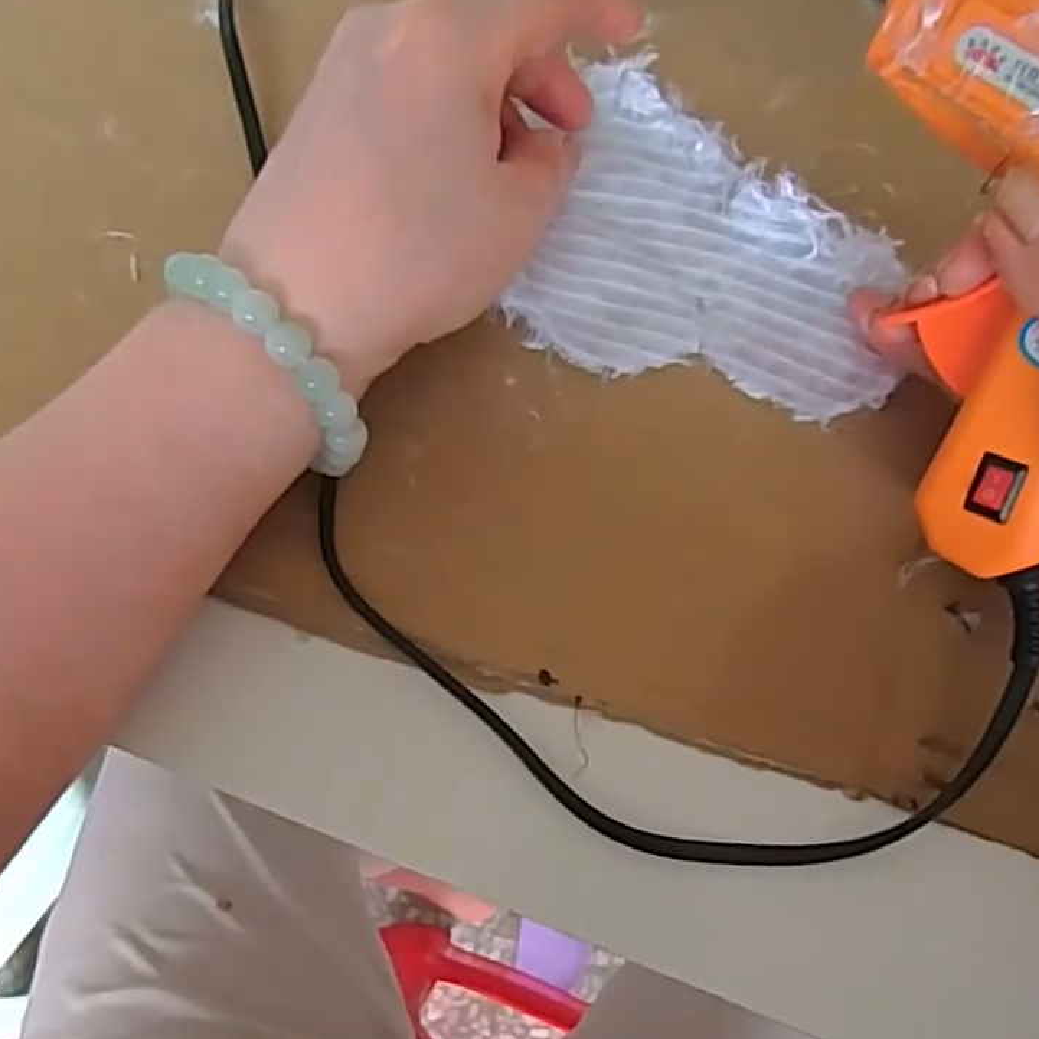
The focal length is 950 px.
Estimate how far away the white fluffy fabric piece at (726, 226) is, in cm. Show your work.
Endpoints: (530, 256), (896, 388)
True size ≈ 11.6 cm
Apparent size = sqrt((896 - 530)^2 + (388 - 256)^2) = 389 px
Depth = focal length * true size / apparent size = 950 * 11.6 / 389 = 28.3 cm
